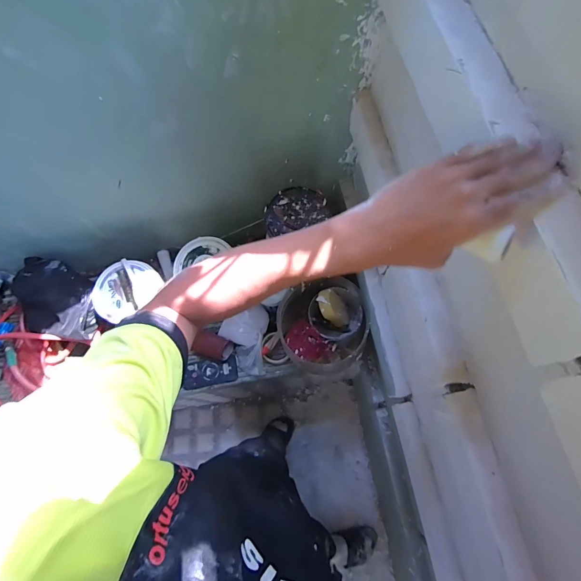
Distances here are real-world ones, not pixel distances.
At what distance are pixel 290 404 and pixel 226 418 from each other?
0.899 feet

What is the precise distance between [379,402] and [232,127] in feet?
2.724

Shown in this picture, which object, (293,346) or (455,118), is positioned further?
(293,346)

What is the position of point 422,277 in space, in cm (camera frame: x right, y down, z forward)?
(21.1, -2.1, 54.7)

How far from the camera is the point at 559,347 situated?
0.274 metres

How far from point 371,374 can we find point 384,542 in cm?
74.3

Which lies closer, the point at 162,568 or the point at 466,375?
the point at 162,568

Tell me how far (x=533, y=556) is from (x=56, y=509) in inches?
20.42

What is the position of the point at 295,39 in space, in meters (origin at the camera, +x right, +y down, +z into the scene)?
(0.008, -0.425, 0.576)

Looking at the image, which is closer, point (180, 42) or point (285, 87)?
point (180, 42)

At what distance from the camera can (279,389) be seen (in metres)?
1.521

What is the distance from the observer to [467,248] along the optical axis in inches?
11.37

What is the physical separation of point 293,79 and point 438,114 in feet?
1.209

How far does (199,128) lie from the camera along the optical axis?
2.322 feet

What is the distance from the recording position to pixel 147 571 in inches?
8.70

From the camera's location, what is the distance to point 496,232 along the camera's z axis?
0.885 ft

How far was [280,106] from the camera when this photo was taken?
2.274 feet

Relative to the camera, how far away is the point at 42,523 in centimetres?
19.1

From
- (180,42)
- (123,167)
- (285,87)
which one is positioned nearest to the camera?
(180,42)

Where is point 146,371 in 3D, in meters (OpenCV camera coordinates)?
(-0.130, 0.073, 0.311)

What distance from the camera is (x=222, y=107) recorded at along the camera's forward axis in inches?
26.63

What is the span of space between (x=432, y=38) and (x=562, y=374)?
1.165 ft

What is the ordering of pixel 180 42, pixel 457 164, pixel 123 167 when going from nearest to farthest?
1. pixel 457 164
2. pixel 180 42
3. pixel 123 167
